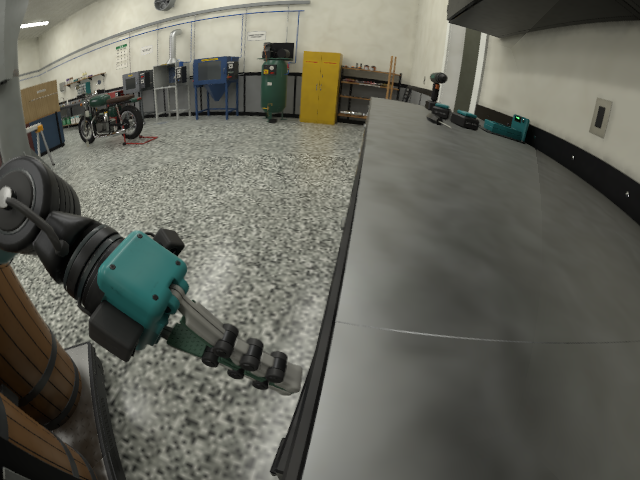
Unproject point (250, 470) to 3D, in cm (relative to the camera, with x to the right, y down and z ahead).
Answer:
(-23.8, 78.8, 72.1)

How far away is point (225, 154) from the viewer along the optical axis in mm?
3417

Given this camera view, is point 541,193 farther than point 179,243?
Yes

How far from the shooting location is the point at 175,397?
910mm

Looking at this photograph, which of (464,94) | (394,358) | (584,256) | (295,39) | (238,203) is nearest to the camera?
(394,358)

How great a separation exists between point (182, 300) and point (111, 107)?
18.417 ft

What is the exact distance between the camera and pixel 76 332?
1039mm

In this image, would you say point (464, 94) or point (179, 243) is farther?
point (464, 94)

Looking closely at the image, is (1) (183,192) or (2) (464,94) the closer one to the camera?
(1) (183,192)

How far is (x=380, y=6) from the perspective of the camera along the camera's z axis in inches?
165.97

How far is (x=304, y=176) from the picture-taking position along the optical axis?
9.459 feet

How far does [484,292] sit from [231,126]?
5.56m

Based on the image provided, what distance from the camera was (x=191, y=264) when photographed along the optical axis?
160.2cm

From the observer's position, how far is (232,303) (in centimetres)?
138.1

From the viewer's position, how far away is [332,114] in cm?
527.7

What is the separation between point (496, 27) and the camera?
96.1 centimetres

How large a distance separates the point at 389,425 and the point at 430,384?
0.03m

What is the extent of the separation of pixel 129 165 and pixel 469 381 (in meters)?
4.08

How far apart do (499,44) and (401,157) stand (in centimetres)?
157.3

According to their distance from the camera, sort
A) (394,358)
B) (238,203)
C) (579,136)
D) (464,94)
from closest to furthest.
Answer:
(394,358) → (579,136) → (238,203) → (464,94)

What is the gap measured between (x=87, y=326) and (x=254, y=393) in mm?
984

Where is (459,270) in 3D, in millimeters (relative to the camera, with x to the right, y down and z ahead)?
(106, 23, 196)

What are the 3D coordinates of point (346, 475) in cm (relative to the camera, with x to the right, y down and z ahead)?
(1.0, 9.1, 8.2)
